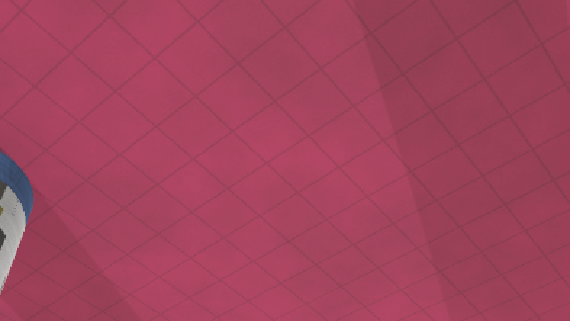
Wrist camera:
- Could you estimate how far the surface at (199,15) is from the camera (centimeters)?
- approximately 22.5 cm
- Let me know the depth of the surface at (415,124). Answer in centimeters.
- approximately 26.2 cm
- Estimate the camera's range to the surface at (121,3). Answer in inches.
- approximately 8.7 in
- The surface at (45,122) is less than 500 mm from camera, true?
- yes
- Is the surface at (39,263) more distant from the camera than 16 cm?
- yes
